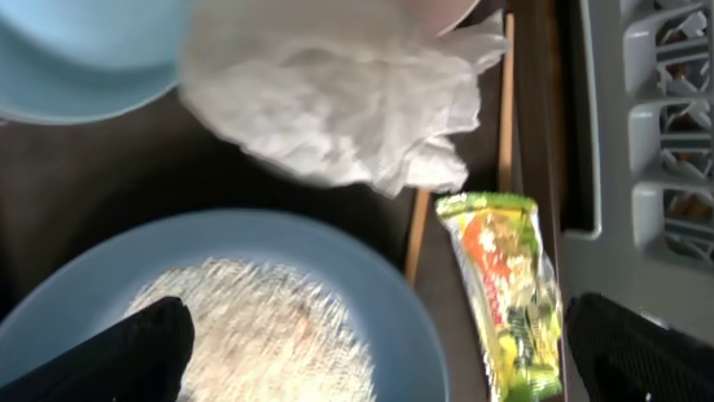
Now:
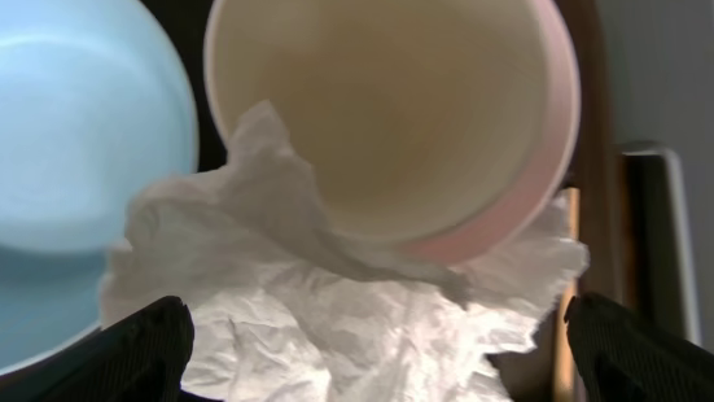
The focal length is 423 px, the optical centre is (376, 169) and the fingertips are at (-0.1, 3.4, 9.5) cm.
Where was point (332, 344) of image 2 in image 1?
[331, 96]
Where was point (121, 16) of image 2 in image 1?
out of view
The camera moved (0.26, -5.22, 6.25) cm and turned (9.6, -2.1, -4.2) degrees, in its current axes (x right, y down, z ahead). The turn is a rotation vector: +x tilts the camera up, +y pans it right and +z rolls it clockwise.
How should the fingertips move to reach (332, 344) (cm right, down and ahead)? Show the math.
In image 1: (331, 96)
Lens distortion: small
Corrected for the turn = (331, 96) rotated by (-9.6, 2.1, 4.2) degrees = (350, 165)
Parallax in y = 165 - 344 = -179 px
Pixels from centre = 165 - 169 = -4 px
Depth = (focal length * move down - pixels from centre * move ahead) / parallax = (423 * (-5.22) - (-4) * 6.25) / (-179) = (-2208.06 - (-25)) / (-179) = -2183.06 / (-179) = 12.2 cm
Right of the camera = (x - centre x) * depth / focal length = (332 - 376) * 12.2 / 423 = -1.3 cm
Down from the camera = (y - centre y) * depth / focal length = (344 - 169) * 12.2 / 423 = 5.0 cm
Offset = (right, down, depth) - fingertips = (-1.3, 5.0, 12.2) - (-0.1, 3.4, 9.5) = (-1.2, 1.6, 2.7) cm
Between the fingers? no
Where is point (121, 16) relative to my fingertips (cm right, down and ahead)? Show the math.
In image 1: out of view, so can't triangulate
Estimated depth ~ 13.5 cm
Right of the camera ~ -8.3 cm
Down from the camera ~ -5.0 cm
Offset = (right, down, depth) - fingertips = (-8.3, -5.0, 13.5) - (-0.1, 3.4, 9.5) = (-8.2, -8.4, 4.0) cm
Between the fingers? no
